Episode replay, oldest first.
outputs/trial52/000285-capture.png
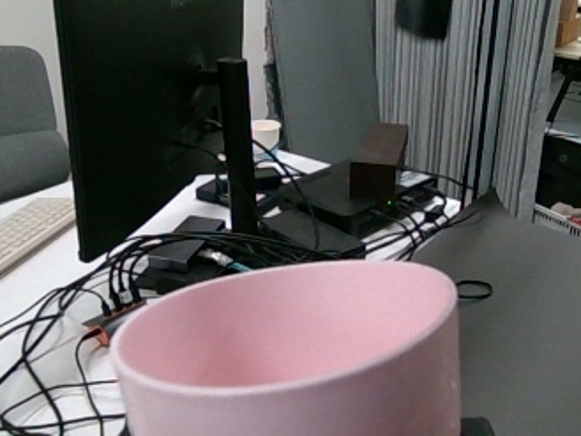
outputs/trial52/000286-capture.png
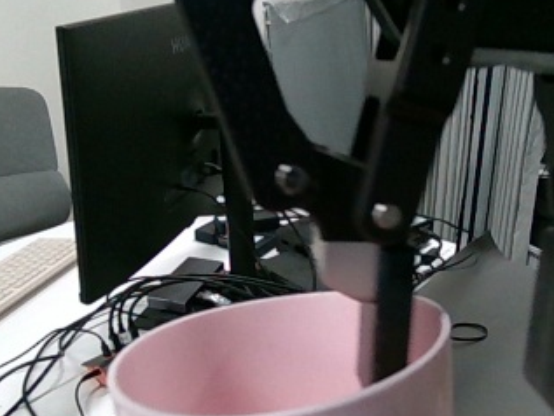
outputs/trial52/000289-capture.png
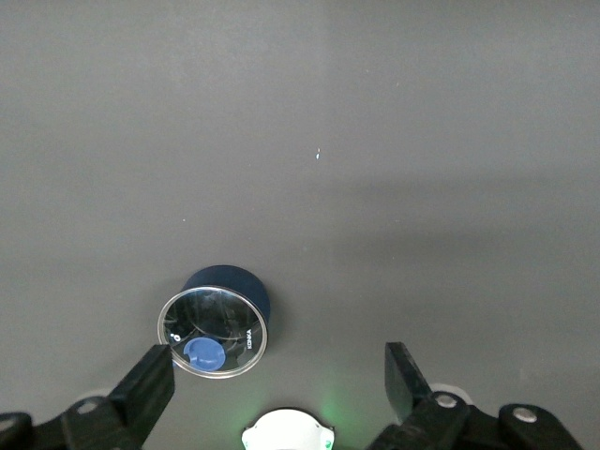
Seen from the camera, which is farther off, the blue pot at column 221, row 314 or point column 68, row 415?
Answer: the blue pot at column 221, row 314
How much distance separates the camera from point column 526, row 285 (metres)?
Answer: about 0.619 m
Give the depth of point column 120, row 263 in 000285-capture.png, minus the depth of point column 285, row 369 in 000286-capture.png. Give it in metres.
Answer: 0.867 m
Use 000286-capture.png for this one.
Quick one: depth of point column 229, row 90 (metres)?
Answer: about 0.126 m
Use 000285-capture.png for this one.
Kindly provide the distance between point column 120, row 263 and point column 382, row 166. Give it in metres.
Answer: about 0.458 m
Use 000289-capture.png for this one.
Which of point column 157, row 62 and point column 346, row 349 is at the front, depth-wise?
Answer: point column 157, row 62
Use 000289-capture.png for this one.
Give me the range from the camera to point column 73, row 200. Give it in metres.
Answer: about 0.585 m
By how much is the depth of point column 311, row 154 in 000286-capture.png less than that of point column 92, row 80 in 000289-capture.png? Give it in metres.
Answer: 0.391 m
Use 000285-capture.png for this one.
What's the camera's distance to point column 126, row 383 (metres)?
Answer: about 0.123 m
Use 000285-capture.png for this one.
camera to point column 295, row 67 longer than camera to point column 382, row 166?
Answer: yes
